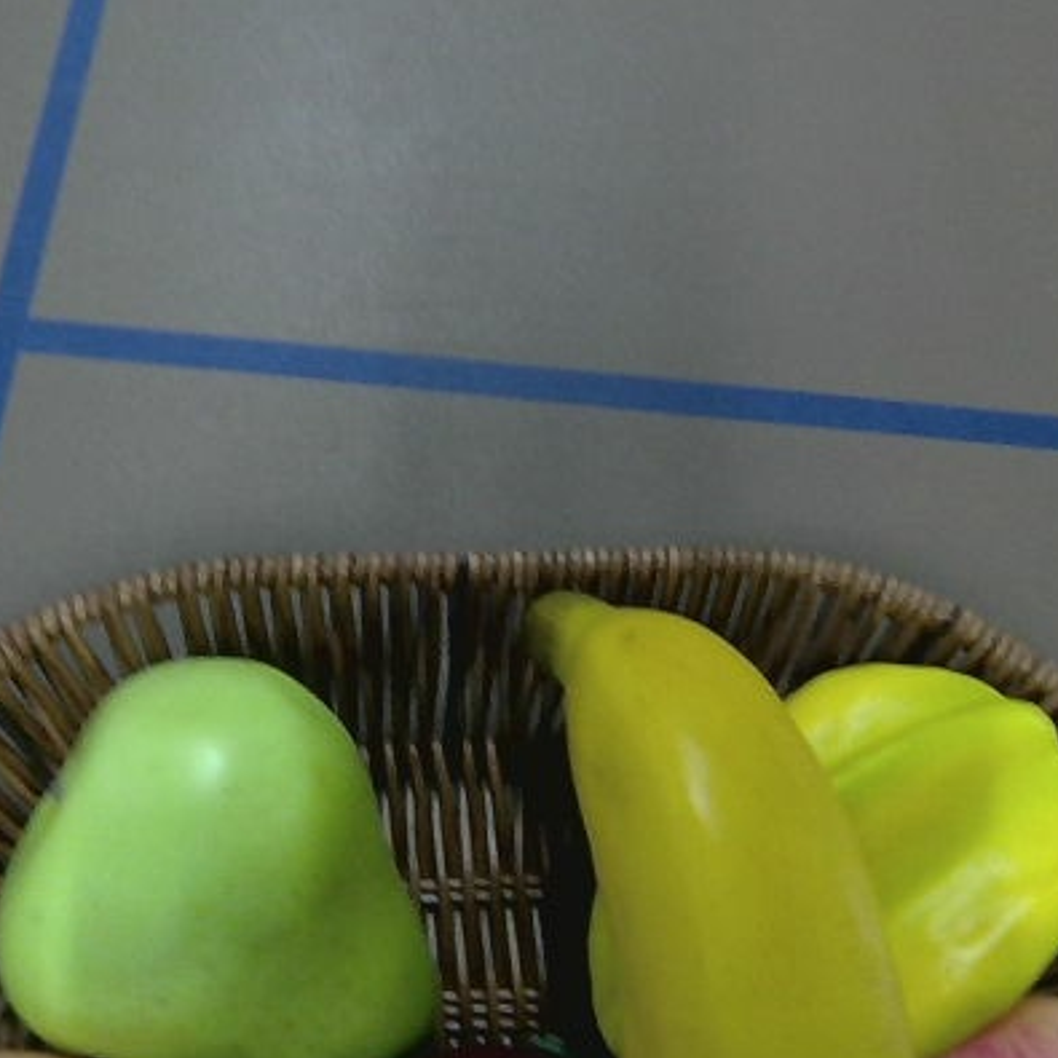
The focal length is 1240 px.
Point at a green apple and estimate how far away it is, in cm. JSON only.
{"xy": [204, 912], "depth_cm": 18.0}
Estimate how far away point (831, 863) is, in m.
0.121
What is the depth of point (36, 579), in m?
0.279
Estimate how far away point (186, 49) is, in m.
0.325
